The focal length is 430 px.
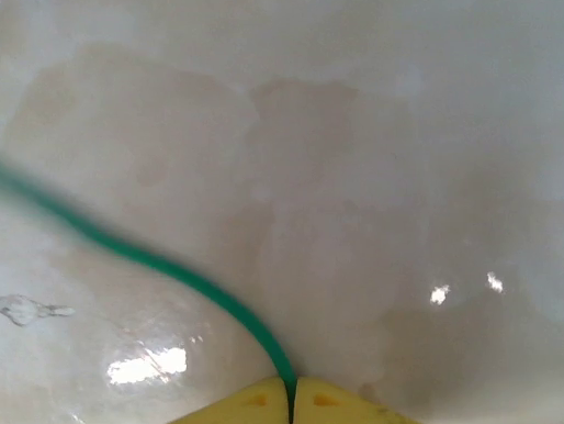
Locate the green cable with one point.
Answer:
[164,267]

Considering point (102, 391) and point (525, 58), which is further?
point (102, 391)

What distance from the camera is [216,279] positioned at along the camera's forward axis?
0.086m

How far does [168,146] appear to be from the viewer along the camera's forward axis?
0.080 m

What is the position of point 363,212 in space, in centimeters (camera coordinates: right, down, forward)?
(1.5, 0.0, 8.1)

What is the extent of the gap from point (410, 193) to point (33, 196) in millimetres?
72

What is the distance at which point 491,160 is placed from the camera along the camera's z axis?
0.078 m

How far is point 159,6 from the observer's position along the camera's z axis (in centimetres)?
7.5

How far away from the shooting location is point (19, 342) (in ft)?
0.301

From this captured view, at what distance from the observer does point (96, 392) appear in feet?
0.308

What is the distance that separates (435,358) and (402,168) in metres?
0.041

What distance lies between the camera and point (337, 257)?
84 millimetres

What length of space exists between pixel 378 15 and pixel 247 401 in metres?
0.071

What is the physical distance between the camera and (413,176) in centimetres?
7.9

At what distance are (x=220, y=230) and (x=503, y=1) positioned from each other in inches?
2.47

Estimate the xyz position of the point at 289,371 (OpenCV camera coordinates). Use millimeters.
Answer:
(2, 34, 90)
